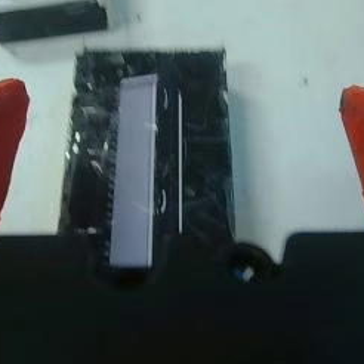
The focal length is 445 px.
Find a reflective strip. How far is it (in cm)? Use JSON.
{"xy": [134, 166], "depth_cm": 14.4}
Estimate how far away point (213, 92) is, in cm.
15.4
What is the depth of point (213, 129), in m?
0.149
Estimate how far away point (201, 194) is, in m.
0.140
